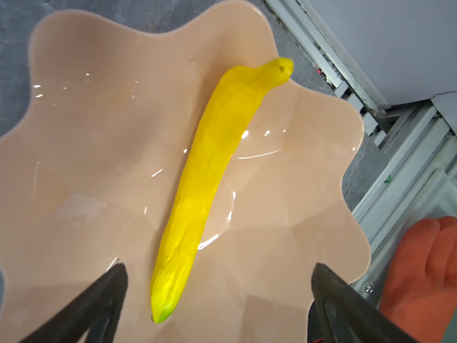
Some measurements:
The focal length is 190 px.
Based on this camera view, which vertical direction (down or up) increases the gripper's clearance from the tan wavy plate seen at (x=75, y=148)? down
Is the claw hovering to the left of the tan wavy plate seen at (x=75, y=148)? (yes/no) No.
Horizontally in the frame, is the hand to the right or left of the orange-red glove seen at (x=428, y=267)? left
From where the camera sits, is the tan wavy plate seen at (x=75, y=148) closer or farther than the orange-red glove seen at (x=428, y=267)? closer
Image question: is the tan wavy plate seen at (x=75, y=148) up or down from the orange-red glove seen at (x=428, y=267)? up
